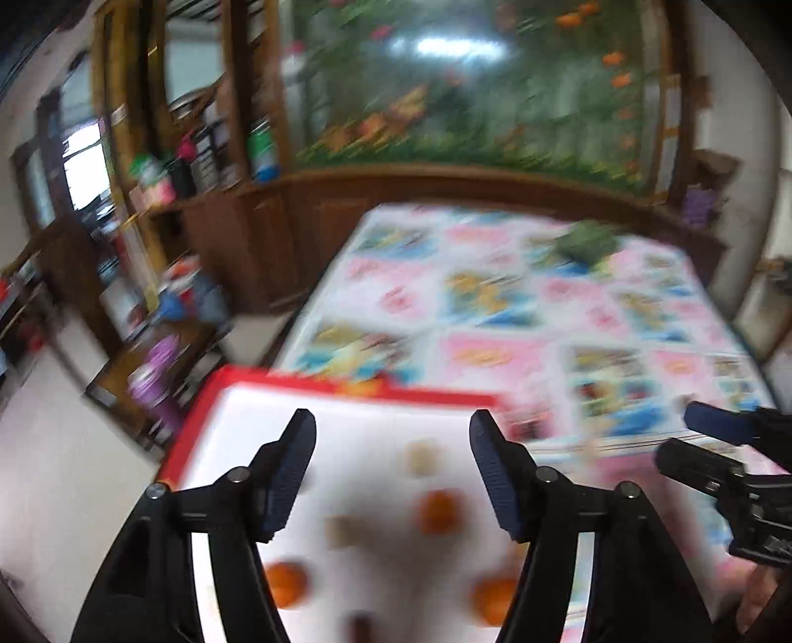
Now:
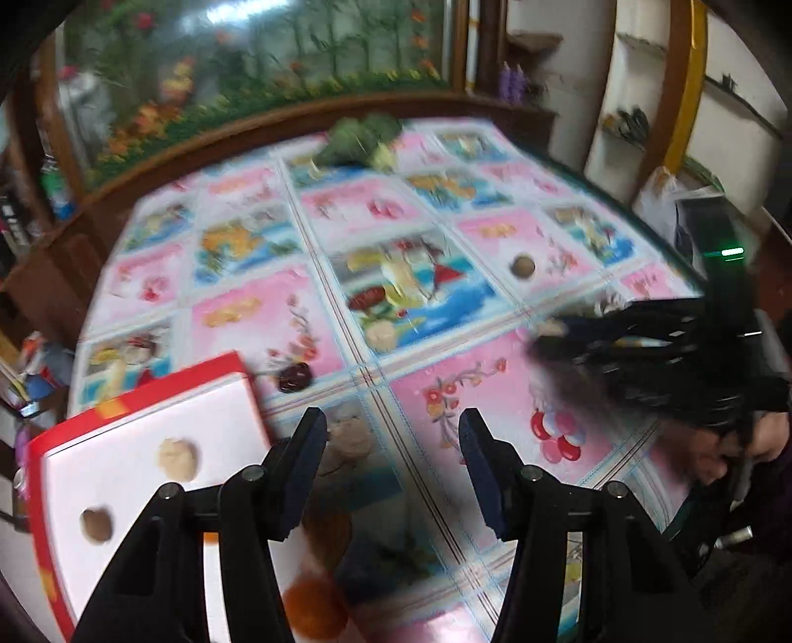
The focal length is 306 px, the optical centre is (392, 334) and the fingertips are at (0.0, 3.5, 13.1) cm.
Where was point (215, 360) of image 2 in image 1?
[479, 395]
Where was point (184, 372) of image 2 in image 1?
[445, 391]
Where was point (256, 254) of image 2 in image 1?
[500, 315]
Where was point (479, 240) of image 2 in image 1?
[663, 370]
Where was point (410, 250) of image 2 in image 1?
[619, 363]
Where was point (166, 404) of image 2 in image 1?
[421, 410]
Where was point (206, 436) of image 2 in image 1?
[454, 449]
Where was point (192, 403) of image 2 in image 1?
[448, 419]
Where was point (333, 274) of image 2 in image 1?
[564, 361]
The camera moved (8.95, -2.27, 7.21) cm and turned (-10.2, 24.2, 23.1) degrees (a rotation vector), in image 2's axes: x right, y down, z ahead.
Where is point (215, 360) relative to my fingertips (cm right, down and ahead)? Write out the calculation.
Match in image 1: (479, 395)
Lens distortion: too large to triangulate
Depth ~ 17.4 cm
Right of the camera ~ -11.5 cm
Down from the camera ~ 1.7 cm
Offset = (right, down, depth) - fingertips = (-11.5, 1.7, 17.4) - (0.0, 3.5, 13.1) = (-11.5, -1.8, 4.3) cm
Is that point where the fingertips would close? no
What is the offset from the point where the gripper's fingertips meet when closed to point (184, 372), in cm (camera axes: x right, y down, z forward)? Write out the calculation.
Match in image 1: (445, 391)
Lens distortion: too large to triangulate
Depth ~ 16.7 cm
Right of the camera ~ -13.8 cm
Down from the camera ~ 2.5 cm
Offset = (right, down, depth) - fingertips = (-13.8, 2.5, 16.7) - (0.0, 3.5, 13.1) = (-13.8, -1.0, 3.6) cm
Is that point where the fingertips would close? no
